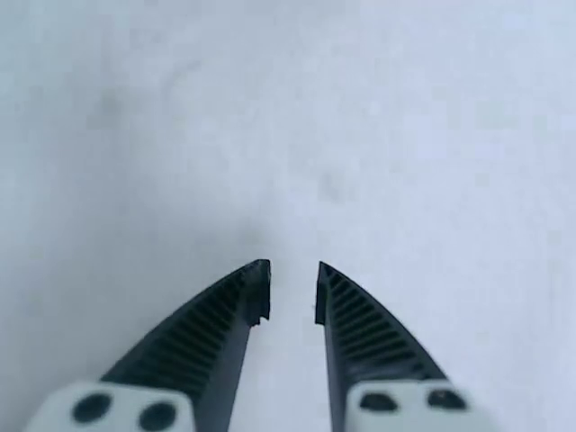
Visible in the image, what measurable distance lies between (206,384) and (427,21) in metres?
0.202

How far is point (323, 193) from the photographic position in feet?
0.584

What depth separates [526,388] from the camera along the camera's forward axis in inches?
6.22

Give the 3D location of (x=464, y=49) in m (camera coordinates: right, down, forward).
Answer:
(0.084, -0.083, 0.203)

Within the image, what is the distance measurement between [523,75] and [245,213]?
152mm

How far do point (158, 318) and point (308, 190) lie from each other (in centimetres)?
8.1

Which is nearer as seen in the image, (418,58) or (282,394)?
(282,394)

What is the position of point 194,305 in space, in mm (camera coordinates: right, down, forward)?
(-27, 24, 108)

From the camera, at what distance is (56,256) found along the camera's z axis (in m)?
0.167

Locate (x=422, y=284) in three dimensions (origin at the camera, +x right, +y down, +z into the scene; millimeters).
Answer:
(52, 28, 168)

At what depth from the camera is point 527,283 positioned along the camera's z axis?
0.556 ft

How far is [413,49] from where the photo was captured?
0.202 metres

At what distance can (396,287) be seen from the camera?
6.58 inches

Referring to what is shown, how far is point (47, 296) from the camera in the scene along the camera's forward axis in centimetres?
16.2

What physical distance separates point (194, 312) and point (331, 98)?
12.6 cm

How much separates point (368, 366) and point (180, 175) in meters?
0.124

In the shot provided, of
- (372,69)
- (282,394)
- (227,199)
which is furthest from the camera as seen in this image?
(372,69)

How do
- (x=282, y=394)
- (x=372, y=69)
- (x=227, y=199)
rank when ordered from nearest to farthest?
(x=282, y=394) → (x=227, y=199) → (x=372, y=69)

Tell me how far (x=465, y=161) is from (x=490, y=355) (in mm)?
84

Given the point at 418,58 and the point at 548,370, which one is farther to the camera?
the point at 418,58

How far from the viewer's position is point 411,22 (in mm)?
207

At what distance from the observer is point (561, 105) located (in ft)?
0.640

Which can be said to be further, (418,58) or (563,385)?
(418,58)
